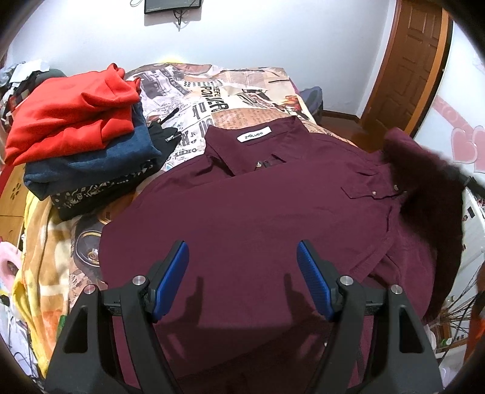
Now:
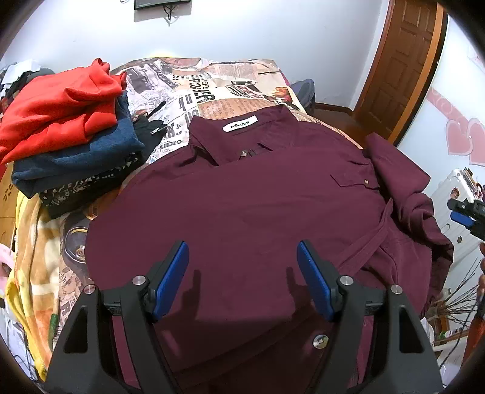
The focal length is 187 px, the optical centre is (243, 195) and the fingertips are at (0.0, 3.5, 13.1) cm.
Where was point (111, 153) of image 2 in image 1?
[128, 159]
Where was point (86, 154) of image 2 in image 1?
[103, 160]
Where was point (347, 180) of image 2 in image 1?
[356, 191]
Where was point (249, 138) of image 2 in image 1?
[263, 149]
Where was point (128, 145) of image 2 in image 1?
[145, 153]
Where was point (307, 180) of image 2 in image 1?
[319, 192]
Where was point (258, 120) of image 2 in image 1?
[272, 131]
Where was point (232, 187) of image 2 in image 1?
[248, 197]
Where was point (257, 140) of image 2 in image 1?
[270, 151]
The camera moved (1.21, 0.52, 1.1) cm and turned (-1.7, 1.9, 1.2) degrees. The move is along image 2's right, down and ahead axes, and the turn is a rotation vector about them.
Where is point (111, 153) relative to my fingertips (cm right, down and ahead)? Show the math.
In image 1: (128, 159)
Lens distortion: too large to triangulate
Depth by eye ≈ 21.5 cm
Right of the camera ≈ -19.1 cm
Down from the camera ≈ -6.1 cm
Offset = (right, down, depth) - fingertips = (-19.1, -6.1, 21.5) - (0.0, 3.5, 13.1) = (-19.1, -9.6, 8.4) cm
Between the fingers? no
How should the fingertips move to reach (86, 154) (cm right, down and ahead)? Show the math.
In image 1: (103, 160)
Lens distortion: too large to triangulate
Depth by eye ≈ 18.7 cm
Right of the camera ≈ -22.0 cm
Down from the camera ≈ -5.7 cm
Offset = (right, down, depth) - fingertips = (-22.0, -5.7, 18.7) - (0.0, 3.5, 13.1) = (-22.0, -9.2, 5.6) cm
Between the fingers? no
